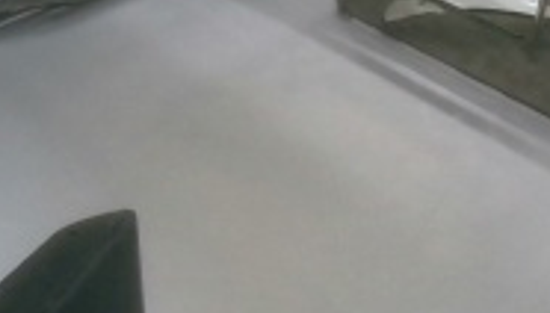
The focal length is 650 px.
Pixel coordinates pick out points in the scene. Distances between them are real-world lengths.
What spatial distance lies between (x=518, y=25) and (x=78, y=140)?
188 mm

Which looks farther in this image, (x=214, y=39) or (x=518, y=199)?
(x=214, y=39)

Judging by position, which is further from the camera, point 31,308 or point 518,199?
point 518,199

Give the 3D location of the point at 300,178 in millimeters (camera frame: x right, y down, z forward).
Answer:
(10, 9, 253)

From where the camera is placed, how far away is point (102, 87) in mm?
311

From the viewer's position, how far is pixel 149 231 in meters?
0.241

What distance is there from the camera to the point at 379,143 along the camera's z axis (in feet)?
0.860

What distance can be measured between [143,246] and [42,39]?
0.161 metres

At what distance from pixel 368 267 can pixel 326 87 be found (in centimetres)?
10.2

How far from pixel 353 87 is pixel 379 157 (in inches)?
1.84

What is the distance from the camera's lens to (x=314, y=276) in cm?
21.8

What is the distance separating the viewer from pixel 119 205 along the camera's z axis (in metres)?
0.253

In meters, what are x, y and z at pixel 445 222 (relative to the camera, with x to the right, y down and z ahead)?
(0.062, 0.024, 0.229)

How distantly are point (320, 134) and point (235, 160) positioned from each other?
0.037 m

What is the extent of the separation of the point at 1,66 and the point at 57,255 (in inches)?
10.84

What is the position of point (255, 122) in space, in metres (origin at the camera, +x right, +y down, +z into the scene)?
(-0.008, -0.014, 0.281)

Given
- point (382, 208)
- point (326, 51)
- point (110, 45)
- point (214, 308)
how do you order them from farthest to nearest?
point (110, 45) > point (326, 51) > point (382, 208) > point (214, 308)

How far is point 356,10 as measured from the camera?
0.321 metres

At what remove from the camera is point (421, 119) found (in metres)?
0.270

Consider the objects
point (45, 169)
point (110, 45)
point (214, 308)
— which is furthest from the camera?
point (110, 45)

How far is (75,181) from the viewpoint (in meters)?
0.265

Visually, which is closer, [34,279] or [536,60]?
[34,279]

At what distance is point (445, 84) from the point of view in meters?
0.286
